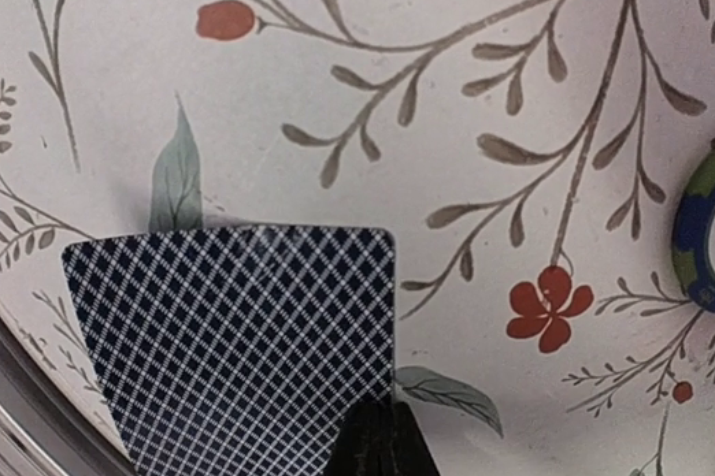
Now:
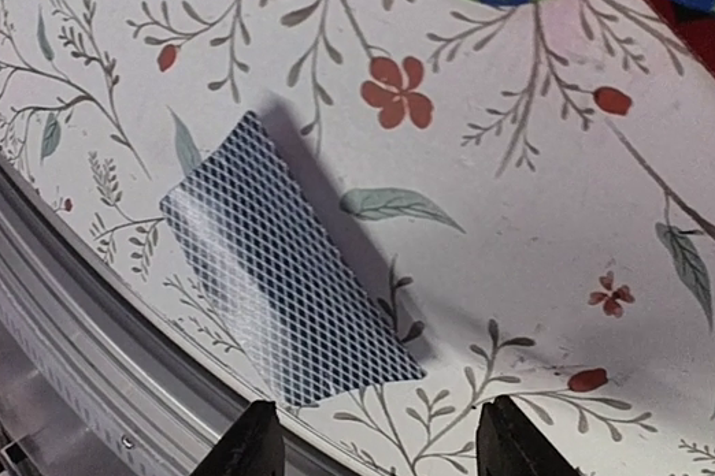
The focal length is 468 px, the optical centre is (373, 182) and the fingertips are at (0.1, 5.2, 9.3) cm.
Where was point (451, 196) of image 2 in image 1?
[515, 411]
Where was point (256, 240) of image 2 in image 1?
[280, 378]
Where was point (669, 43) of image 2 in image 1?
out of view
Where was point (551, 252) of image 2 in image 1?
[555, 468]
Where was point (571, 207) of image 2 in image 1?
[595, 446]
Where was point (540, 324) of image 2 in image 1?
out of view
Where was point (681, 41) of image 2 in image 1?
out of view
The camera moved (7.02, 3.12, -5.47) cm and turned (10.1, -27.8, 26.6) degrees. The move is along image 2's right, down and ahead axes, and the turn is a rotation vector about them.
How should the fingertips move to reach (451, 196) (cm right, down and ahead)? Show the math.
Same point in image 1: (515, 411)
Lens distortion: significant, but it mostly cancels in the depth
Without the rotation = (515, 411) rotated by (-10.1, 27.8, -26.6) degrees = (1067, 443)
Parallax in x = 1067 - 451 = 616 px
Pixels from centre = 1067 - 373 = 694 px
Depth = (focal length · move right - pixels from centre · move ahead) / parallax = (468 · 7.02 - 694 · (-5.47)) / 616 = (3285.36 - (-3796.18)) / 616 = 7081.54 / 616 = 11.5 cm
Right of the camera = (x - centre x) · depth / focal length = (451 - 373) · 11.5 / 468 = 1.9 cm
Down from the camera = (y - centre y) · depth / focal length = (196 - 182) · 11.5 / 468 = 0.3 cm
Offset = (right, down, depth) - fingertips = (1.9, 0.3, 11.5) - (0.1, 5.2, 9.3) = (1.8, -4.9, 2.2) cm
Between the fingers? no
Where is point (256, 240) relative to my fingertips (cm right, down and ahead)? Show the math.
Same point in image 1: (280, 378)
Lens distortion: significant, but it mostly cancels in the depth
Without the rotation = (280, 378) rotated by (-10.1, 27.8, -26.6) degrees = (648, 470)
Parallax in x = 648 - 256 = 392 px
Pixels from centre = 648 - 373 = 275 px
Depth = (focal length · move right - pixels from centre · move ahead) / parallax = (468 · 7.02 - 275 · (-5.47)) / 392 = (3285.36 - (-1504.25)) / 392 = 4789.61 / 392 = 12.2 cm
Right of the camera = (x - centre x) · depth / focal length = (256 - 373) · 12.2 / 468 = -3.0 cm
Down from the camera = (y - centre y) · depth / focal length = (240 - 182) · 12.2 / 468 = 1.5 cm
Offset = (right, down, depth) - fingertips = (-3.0, 1.5, 12.2) - (0.1, 5.2, 9.3) = (-3.1, -3.7, 2.9) cm
Between the fingers? no
